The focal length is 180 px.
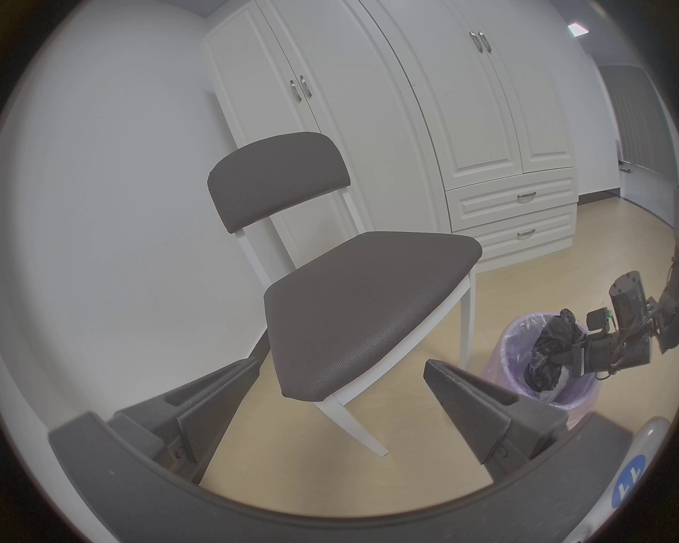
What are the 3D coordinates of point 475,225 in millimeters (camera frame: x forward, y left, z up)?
(679, -601, 207)

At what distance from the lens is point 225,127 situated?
2.798ft

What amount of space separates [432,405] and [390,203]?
0.740 metres

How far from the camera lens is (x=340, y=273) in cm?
36.2

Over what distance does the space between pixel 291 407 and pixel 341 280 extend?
0.574m

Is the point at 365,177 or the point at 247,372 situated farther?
the point at 365,177

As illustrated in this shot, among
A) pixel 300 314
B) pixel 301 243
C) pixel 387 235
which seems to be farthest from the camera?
pixel 301 243

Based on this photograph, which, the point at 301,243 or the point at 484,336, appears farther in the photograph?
the point at 301,243

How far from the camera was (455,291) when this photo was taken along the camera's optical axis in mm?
284

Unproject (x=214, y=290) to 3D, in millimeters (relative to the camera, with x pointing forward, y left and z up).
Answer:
(702, 545, -79)

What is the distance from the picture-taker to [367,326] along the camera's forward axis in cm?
20.7

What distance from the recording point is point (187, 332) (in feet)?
1.796

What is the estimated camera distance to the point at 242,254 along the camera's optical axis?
89.9 centimetres

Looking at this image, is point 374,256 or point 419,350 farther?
point 419,350

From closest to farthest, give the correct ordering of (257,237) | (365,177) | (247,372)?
(247,372) < (365,177) < (257,237)

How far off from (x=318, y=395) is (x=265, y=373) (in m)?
0.785

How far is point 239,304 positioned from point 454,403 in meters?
0.932

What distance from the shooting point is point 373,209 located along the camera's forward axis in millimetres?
753

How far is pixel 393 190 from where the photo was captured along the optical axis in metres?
0.696

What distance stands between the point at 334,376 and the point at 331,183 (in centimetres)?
49.9

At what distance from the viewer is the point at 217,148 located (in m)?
0.805

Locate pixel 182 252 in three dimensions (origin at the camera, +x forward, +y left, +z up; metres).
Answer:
(0.591, 0.624, 0.080)

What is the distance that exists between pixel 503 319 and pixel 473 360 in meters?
0.224
